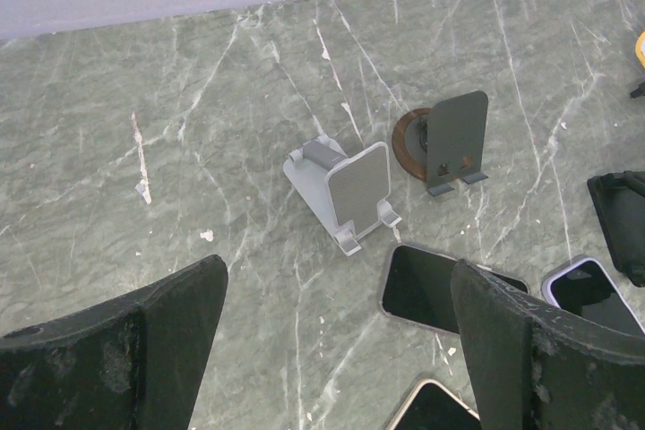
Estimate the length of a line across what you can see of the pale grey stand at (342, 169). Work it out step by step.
Actual span ≈ 10.8 cm
Edges: (319, 136), (380, 223)
Span in pixels = √((380 − 319)² + (223 − 136)²) = 106 px
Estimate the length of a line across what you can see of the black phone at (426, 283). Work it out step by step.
Actual span ≈ 7.1 cm
Edges: (417, 322), (435, 253)
Span in pixels = √((435 − 417)² + (322 − 253)²) = 71 px
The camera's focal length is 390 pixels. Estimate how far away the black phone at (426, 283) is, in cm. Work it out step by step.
Depth = focal length × actual span / span in pixels = 390 × 7.1 / 71 = 39.0 cm
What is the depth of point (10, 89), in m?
0.388
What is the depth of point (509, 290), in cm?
10.7
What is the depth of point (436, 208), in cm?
41.8
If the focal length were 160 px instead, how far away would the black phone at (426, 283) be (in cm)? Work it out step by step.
Depth = focal length × actual span / span in pixels = 160 × 7.1 / 71 = 16.0 cm
